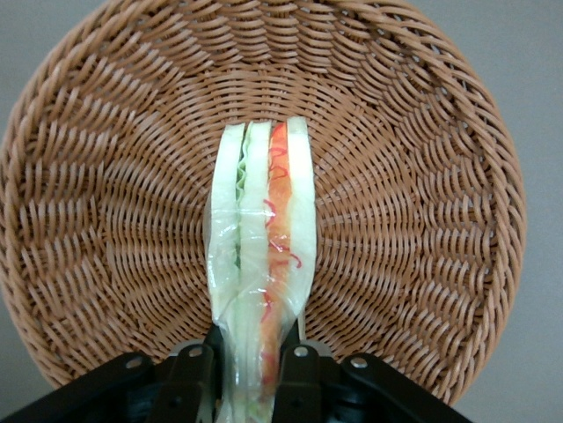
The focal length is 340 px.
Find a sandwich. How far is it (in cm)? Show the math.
Pixel: (262, 264)
Endpoints: (207, 270), (314, 270)
Size in the image = 314 - 207 = 107 px
Actual size ~ 4.7 cm
Distance from the camera = focal length * actual size / size in the image = 340 * 4.7 / 107 = 14.9 cm
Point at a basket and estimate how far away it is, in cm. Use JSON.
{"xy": [413, 175], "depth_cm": 22.1}
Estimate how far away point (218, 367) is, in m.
0.126
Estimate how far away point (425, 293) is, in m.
0.220
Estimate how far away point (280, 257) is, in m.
0.150
